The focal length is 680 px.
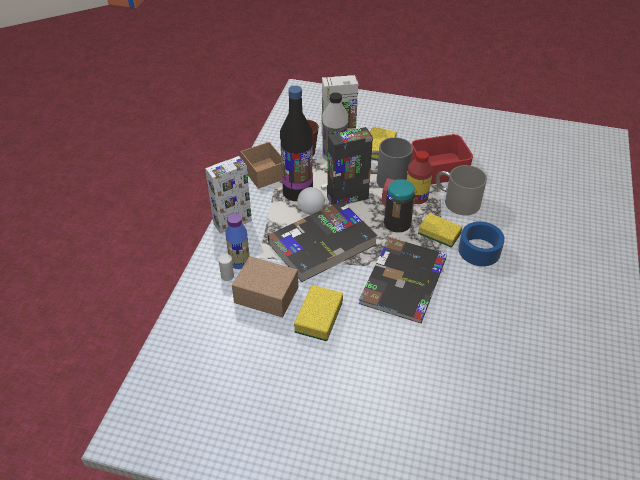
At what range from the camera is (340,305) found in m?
1.452

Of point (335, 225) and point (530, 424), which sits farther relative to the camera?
point (335, 225)

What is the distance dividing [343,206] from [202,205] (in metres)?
1.374

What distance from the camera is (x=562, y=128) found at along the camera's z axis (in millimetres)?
1915

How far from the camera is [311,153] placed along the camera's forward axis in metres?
1.620

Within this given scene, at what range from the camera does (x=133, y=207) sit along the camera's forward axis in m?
2.885

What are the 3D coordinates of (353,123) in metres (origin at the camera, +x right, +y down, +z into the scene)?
(0.090, -0.313, 1.832)

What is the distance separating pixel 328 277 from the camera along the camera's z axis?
1.523m

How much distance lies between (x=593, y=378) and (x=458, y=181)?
0.581 metres

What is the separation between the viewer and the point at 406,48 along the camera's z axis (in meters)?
3.805

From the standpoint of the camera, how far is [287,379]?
133.6 centimetres

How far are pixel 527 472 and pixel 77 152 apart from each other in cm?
257.4

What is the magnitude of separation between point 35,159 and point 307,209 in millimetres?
1970

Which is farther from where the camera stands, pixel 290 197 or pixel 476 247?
pixel 290 197

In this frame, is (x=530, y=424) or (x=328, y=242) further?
(x=328, y=242)

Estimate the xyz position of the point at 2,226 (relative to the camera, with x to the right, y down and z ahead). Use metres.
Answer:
(-1.303, -0.055, 2.802)

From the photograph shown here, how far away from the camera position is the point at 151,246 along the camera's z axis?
2.725m
